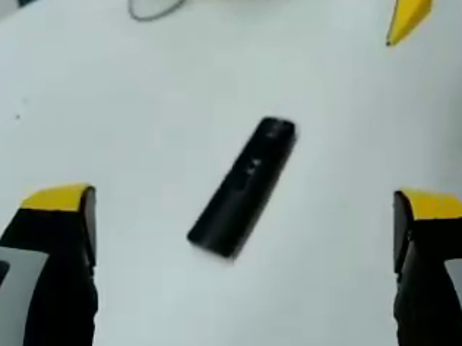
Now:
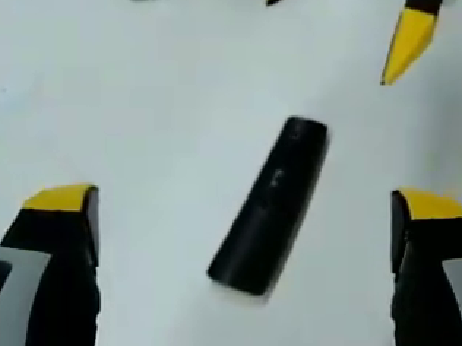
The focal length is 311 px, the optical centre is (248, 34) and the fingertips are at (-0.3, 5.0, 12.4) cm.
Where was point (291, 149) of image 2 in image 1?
[269, 145]
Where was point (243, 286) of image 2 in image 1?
[217, 249]
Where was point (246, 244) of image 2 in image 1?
[223, 218]
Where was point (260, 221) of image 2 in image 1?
[236, 200]
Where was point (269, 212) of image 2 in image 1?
[245, 193]
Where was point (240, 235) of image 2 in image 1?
[217, 211]
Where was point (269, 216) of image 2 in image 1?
[244, 197]
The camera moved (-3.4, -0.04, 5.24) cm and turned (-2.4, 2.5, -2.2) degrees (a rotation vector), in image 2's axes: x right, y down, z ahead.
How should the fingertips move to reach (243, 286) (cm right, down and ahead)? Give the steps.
Match in image 1: (217, 249)
Lens distortion: too large to triangulate
Depth by eye ≈ 14.3 cm
Right of the camera ≈ -0.3 cm
Down from the camera ≈ 15.4 cm
From the fingertips = (right, down, depth) - fingertips = (-0.3, 15.4, 14.3) - (-0.3, 5.0, 12.4) = (0.0, 10.4, 1.9) cm
Is that point where the fingertips would close? no
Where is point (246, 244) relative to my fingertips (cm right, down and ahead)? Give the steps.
Match in image 1: (223, 218)
Lens distortion: too large to triangulate
Depth by eye ≈ 16.8 cm
Right of the camera ≈ -0.1 cm
Down from the camera ≈ 13.6 cm
From the fingertips = (right, down, depth) - fingertips = (-0.1, 13.6, 16.8) - (-0.3, 5.0, 12.4) = (0.2, 8.6, 4.4) cm
Is that point where the fingertips would close? no
